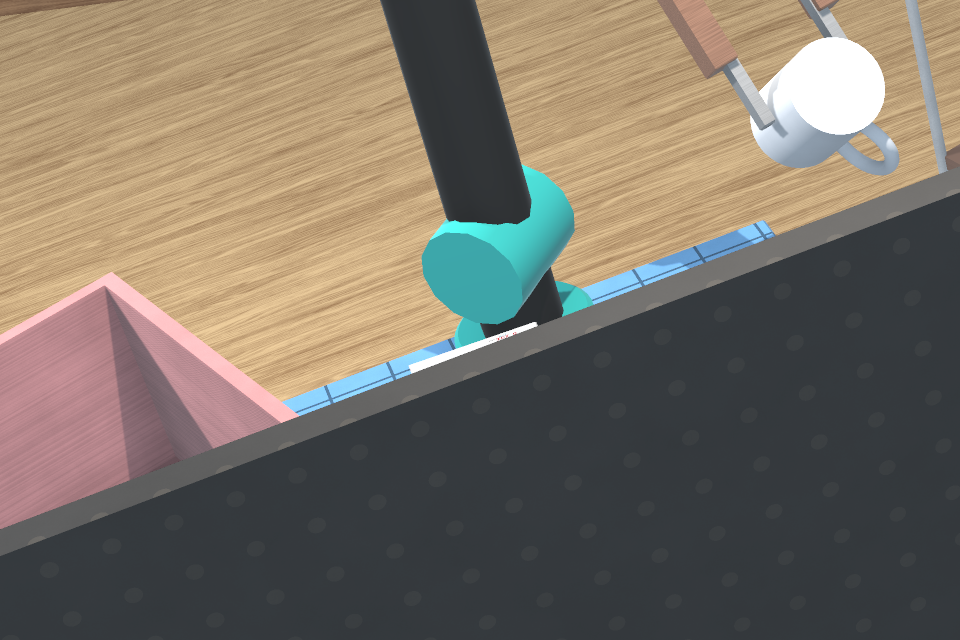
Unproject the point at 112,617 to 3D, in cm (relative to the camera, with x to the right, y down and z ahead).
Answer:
(-16.5, 13.4, 117.4)

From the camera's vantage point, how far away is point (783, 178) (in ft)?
12.060

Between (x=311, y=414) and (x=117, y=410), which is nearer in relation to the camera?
(x=311, y=414)

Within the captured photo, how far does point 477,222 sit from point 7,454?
15.66 inches

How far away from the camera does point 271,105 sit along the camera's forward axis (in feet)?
14.008

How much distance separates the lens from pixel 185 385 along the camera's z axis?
6.307 ft

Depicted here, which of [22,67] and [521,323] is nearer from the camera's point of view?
[521,323]

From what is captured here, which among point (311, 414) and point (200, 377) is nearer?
point (311, 414)

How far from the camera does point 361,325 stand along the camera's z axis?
3653 mm

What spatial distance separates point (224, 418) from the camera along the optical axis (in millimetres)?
1877

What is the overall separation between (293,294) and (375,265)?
0.125m

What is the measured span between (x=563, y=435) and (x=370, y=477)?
0.090m

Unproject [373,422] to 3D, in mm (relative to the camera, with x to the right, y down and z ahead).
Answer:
(-47, 45, 1159)

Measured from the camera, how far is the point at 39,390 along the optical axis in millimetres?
1973

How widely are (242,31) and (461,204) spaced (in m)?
2.649

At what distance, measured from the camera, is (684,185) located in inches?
146.86

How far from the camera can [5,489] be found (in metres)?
1.987
